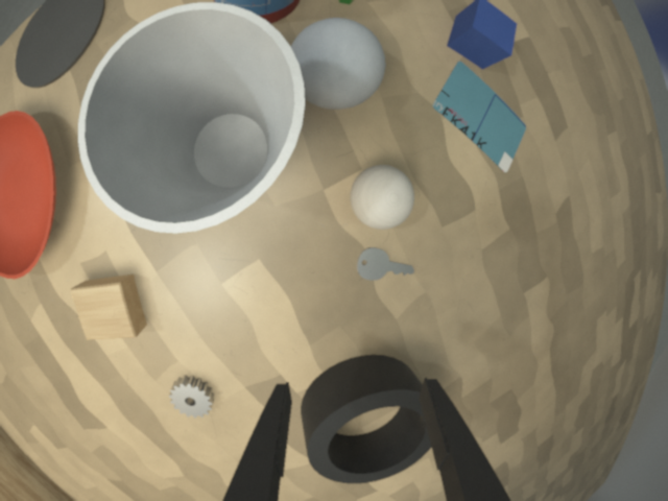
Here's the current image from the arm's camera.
excess range of the gear at pixel (194, 390) relative to the ball at pixel (382, 196) ... 2.9 cm
excess range of the card at pixel (480, 115) relative to the block at pixel (110, 307) ... 4.4 cm
excess range of the spot at pixel (411, 308) relative to the cup at pixel (191, 117) ... 7.8 cm
excess range of the spot at pixel (413, 488) relative to the spot at pixel (509, 179) ... 6.3 cm
foreground pick, the spot at pixel (433, 190) vs the spot at pixel (606, 265) ... the spot at pixel (433, 190)
the spot at pixel (392, 235) z-depth ... 20.8 cm
measured distance the key at pixel (379, 264) to the card at pixel (480, 115) ... 14.5 cm
